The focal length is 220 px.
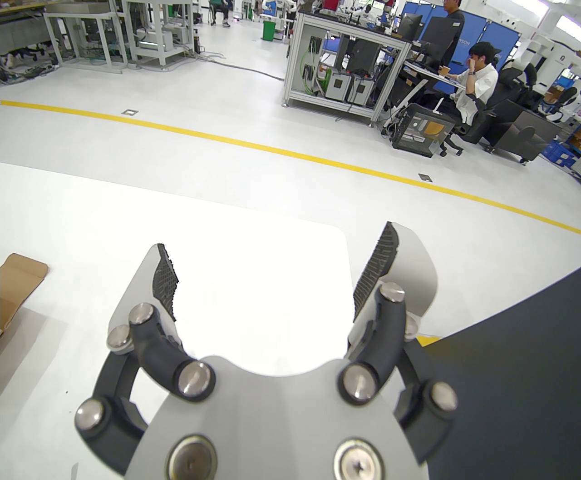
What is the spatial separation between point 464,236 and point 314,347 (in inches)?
73.82

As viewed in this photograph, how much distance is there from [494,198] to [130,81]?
4336 mm

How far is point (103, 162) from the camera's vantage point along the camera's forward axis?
1521 mm

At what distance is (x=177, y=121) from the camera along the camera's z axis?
2032 mm

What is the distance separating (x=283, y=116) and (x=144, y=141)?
4.711 ft

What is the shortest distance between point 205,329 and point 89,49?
5030 mm

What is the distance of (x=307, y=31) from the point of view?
2152 mm

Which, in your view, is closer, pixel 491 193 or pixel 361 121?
pixel 491 193

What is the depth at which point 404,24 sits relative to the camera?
225.1 cm

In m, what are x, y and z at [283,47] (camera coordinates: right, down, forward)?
(0.075, -4.764, 5.295)

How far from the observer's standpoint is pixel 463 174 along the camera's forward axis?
2.266m

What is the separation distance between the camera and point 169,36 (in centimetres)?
287.8

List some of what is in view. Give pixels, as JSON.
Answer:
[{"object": "carton", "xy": [17, 282]}]

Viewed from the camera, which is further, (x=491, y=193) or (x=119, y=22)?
(x=119, y=22)

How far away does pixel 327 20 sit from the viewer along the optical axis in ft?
6.681

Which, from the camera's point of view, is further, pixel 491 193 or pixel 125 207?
pixel 491 193

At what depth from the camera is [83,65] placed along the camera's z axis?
106.30 inches

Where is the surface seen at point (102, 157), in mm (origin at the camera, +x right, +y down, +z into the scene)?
(-1313, -573, 1563)
